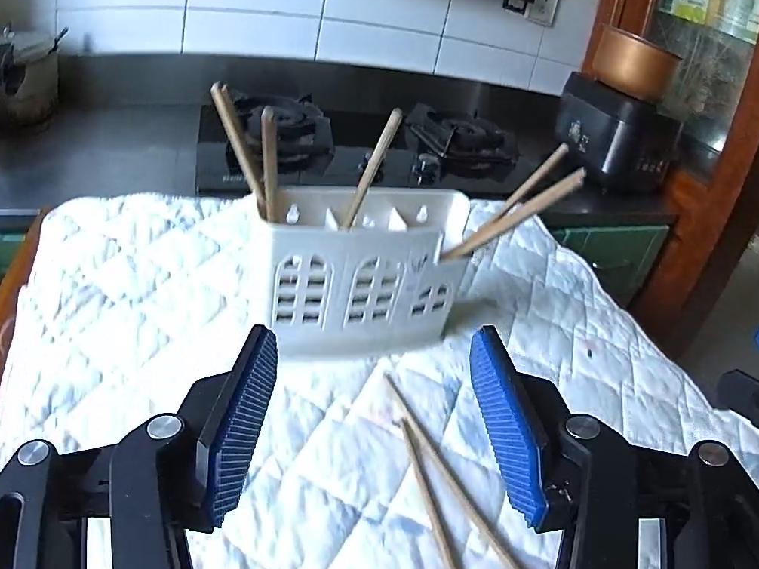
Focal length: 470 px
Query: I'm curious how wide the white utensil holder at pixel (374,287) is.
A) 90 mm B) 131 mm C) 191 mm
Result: B
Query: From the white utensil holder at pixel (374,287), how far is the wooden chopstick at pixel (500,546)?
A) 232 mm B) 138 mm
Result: A
